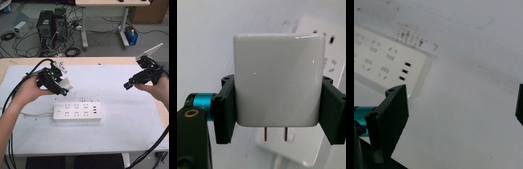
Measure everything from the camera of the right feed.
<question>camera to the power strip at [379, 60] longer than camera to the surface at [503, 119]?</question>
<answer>Yes</answer>
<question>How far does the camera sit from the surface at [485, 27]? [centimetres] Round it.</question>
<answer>27 centimetres</answer>
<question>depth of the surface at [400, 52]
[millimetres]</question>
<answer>288 millimetres</answer>
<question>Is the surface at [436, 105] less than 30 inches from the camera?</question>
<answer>Yes</answer>
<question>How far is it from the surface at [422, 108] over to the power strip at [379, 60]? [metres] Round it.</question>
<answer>0.13 metres</answer>
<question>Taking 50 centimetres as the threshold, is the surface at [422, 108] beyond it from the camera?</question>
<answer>No</answer>
